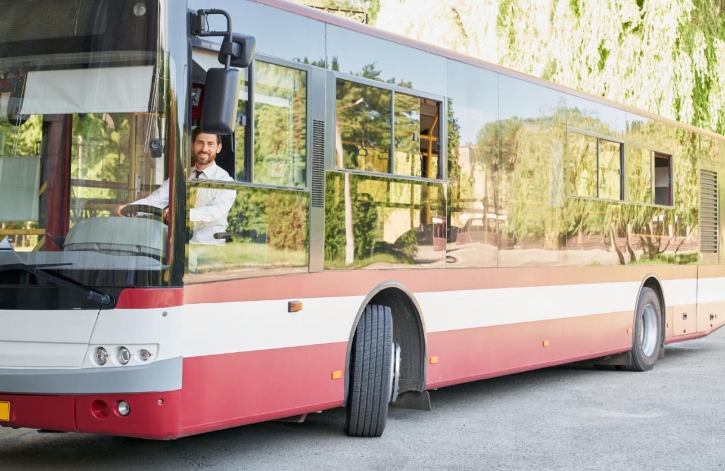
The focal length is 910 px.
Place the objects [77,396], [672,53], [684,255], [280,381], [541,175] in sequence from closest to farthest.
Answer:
[77,396]
[280,381]
[541,175]
[684,255]
[672,53]

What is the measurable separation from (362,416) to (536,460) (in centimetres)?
144

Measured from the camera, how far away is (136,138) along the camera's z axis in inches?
219

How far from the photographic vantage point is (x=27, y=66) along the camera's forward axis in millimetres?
5793

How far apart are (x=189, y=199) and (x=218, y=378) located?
118 cm

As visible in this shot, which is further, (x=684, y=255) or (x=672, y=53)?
(x=672, y=53)

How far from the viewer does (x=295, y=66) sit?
674 centimetres

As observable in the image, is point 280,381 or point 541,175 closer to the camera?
point 280,381

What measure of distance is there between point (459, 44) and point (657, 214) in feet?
43.9

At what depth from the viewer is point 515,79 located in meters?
9.73

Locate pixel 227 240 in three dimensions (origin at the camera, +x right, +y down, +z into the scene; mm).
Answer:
(-892, 33, 6020)

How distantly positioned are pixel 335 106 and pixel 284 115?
2.05ft

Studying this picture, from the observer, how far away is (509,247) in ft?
30.7

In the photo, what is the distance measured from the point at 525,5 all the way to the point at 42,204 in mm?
17093

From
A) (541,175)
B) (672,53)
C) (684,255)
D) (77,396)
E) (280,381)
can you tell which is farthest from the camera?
(672,53)

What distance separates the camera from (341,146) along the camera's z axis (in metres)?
7.16

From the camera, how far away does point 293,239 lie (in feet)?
21.7

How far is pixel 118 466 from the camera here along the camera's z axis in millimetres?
6402

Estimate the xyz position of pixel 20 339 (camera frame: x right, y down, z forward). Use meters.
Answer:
(-2.08, 0.64, 5.55)

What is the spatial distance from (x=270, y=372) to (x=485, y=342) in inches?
124

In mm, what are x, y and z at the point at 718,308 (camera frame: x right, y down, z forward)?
(5650, 1159, 14492)

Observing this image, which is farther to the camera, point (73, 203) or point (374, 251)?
point (374, 251)

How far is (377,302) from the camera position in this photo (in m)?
7.82
